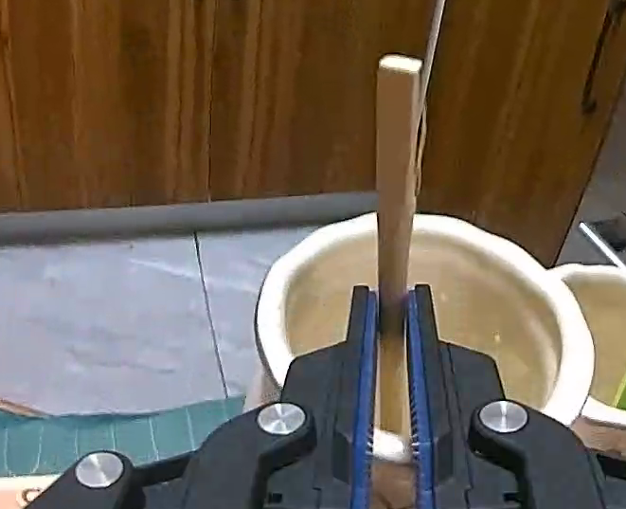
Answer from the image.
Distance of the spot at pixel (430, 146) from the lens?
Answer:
1098 millimetres
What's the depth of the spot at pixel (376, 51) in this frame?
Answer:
1017 millimetres
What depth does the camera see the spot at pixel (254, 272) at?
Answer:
1145 millimetres
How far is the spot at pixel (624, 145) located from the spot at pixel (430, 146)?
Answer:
518 millimetres
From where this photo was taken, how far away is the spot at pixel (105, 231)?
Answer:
1129 millimetres
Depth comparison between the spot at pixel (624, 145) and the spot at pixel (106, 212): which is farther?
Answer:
The spot at pixel (106, 212)
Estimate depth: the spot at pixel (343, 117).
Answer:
1093 millimetres
